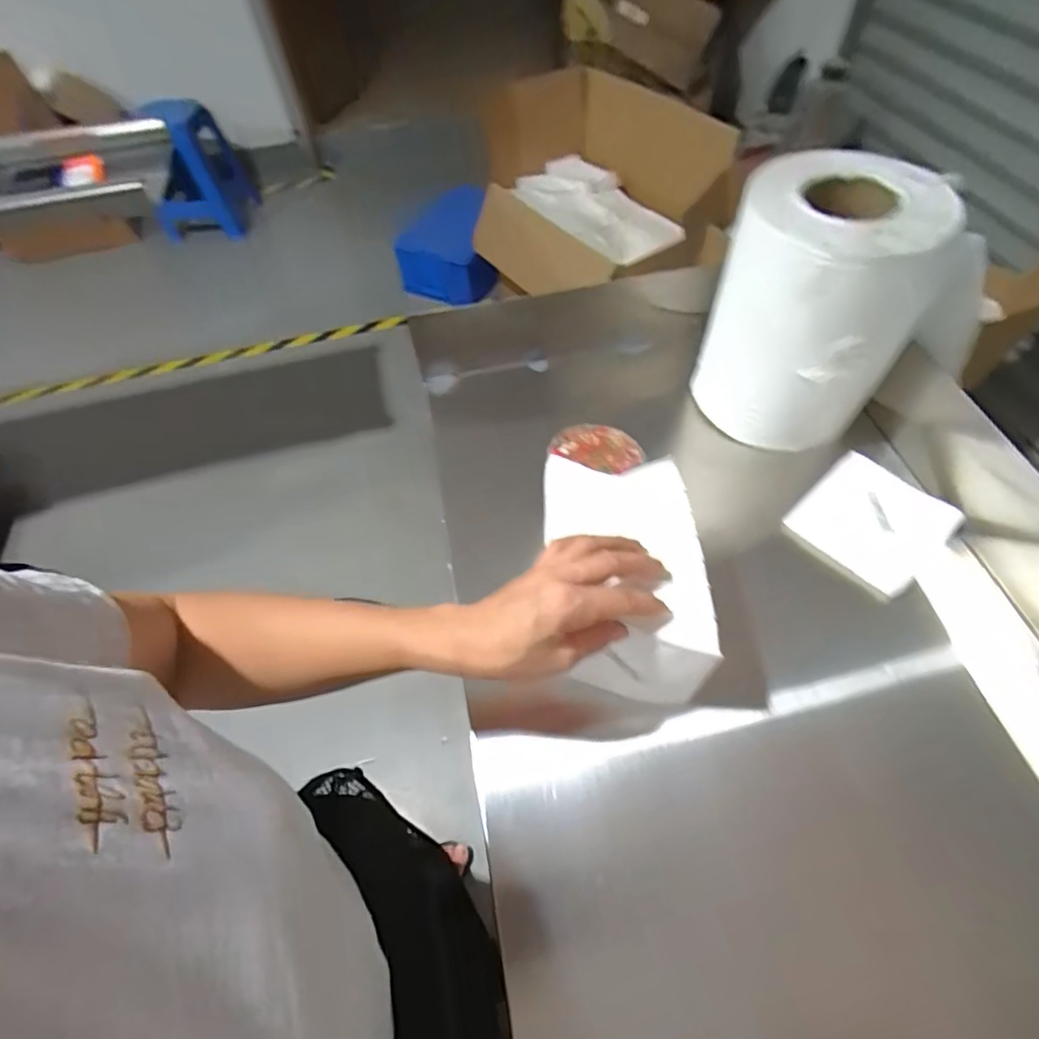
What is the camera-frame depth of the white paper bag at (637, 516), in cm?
46.2
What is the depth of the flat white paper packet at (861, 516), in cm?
55.7
